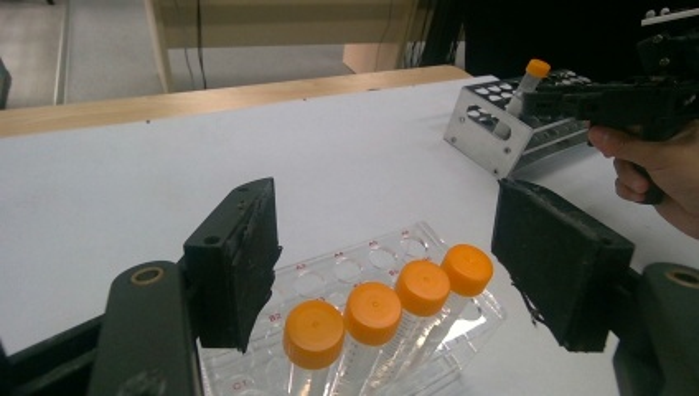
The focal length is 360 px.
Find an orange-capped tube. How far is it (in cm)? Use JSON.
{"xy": [314, 325], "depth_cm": 12.1}
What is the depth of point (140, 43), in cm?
223.2
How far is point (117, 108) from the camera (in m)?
0.458
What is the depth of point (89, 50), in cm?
205.3
